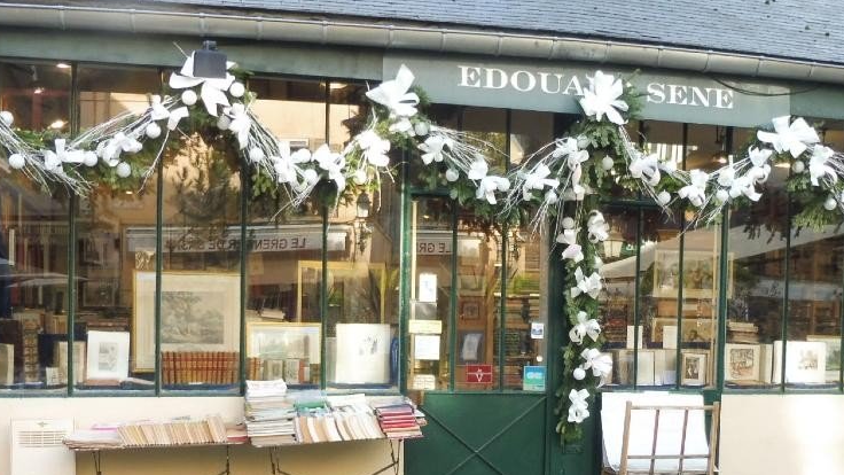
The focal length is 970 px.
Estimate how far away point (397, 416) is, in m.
6.35
